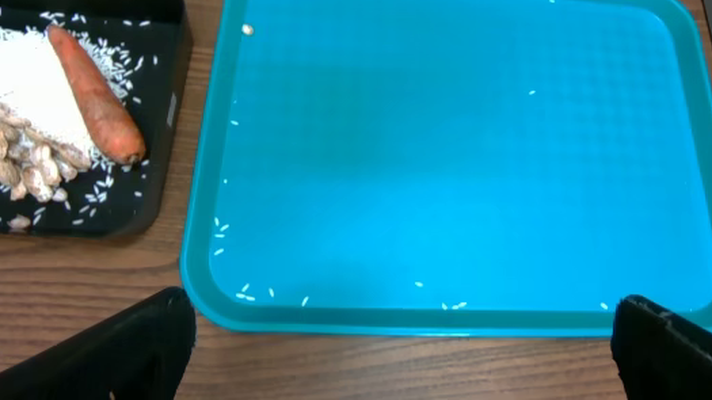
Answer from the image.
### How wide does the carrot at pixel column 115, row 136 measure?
0.9 inches

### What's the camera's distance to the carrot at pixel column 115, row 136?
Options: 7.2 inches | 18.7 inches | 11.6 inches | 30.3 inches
11.6 inches

